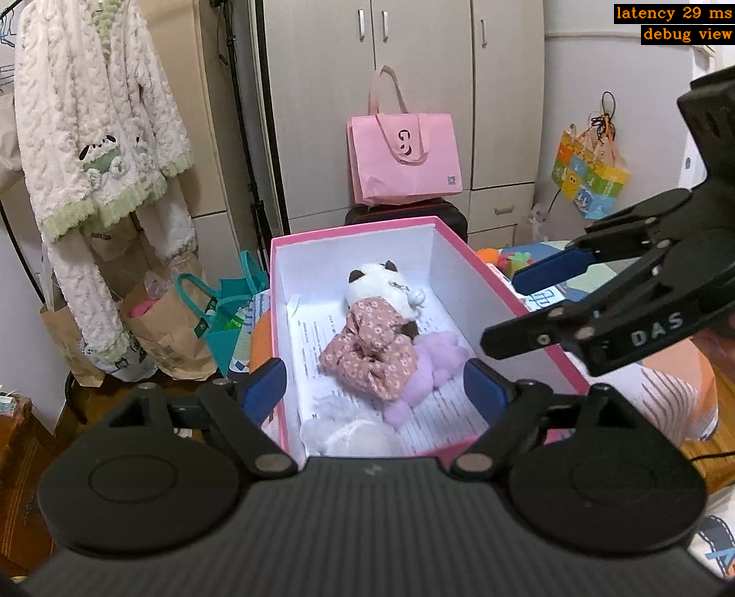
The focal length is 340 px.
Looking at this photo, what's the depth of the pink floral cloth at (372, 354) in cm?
29.8
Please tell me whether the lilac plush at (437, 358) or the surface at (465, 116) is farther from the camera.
surface at (465, 116)
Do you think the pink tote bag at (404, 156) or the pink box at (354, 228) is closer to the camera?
pink box
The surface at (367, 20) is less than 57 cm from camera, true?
no
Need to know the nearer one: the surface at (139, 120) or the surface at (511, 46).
surface at (139, 120)
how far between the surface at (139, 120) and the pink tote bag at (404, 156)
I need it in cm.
76.5
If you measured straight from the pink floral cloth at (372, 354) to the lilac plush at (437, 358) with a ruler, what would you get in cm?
7.0
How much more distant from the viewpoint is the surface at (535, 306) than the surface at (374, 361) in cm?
12.6
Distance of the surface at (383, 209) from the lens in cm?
103.7
